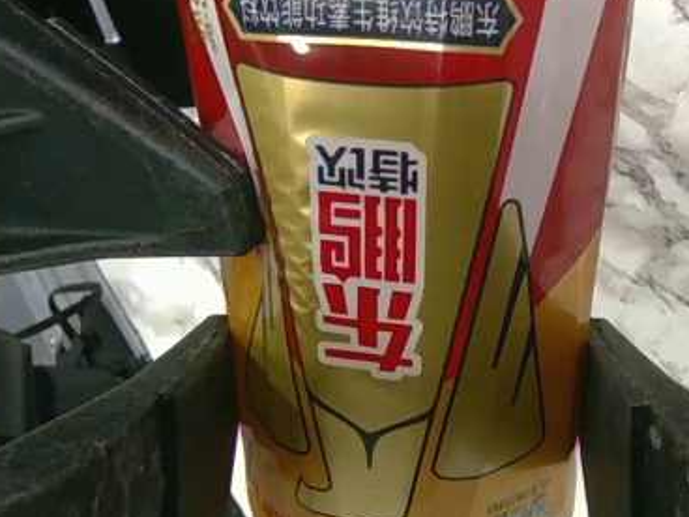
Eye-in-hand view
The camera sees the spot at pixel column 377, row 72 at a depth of 0.101 m.
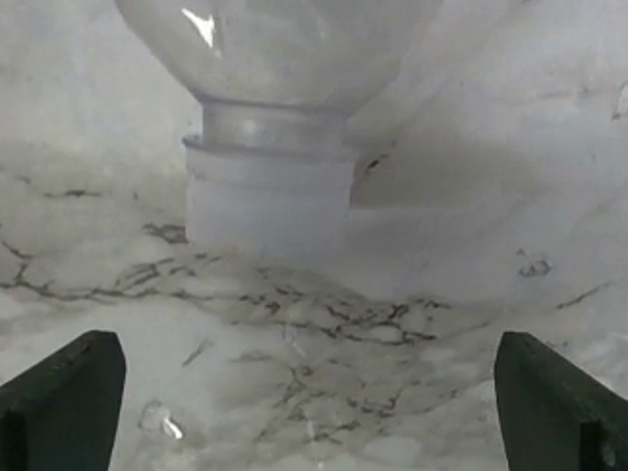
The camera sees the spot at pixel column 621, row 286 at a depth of 0.183 m.
